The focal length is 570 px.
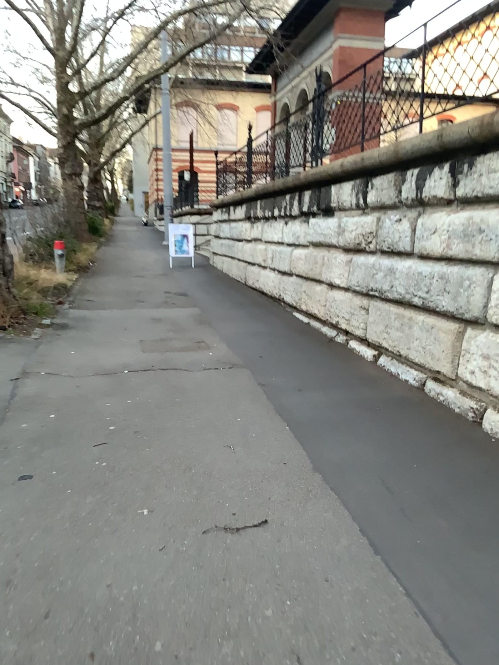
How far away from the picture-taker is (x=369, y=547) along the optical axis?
8.45ft

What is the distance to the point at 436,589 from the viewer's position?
90.3 inches

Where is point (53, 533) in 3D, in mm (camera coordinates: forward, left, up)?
(2696, 923, -945)

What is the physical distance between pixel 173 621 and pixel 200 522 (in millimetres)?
682

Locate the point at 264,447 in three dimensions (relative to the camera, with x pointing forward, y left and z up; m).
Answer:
(3.65, -0.10, -0.73)

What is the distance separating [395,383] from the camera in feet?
16.4

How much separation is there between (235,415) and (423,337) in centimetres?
178

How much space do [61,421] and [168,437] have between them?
2.69 ft

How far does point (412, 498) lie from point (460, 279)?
2.02 m

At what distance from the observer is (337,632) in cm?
207

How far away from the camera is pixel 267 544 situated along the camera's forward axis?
8.56 ft

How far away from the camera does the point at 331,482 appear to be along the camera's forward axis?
3.18 meters

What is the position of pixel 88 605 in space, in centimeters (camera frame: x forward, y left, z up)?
(220, 62, -105)

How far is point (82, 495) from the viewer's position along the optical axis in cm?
303

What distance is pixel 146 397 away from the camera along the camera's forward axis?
14.9ft

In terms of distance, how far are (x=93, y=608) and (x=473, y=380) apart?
10.2 ft

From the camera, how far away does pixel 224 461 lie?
3452 mm

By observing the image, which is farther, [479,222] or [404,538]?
[479,222]

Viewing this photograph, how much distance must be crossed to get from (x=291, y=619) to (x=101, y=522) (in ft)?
3.61
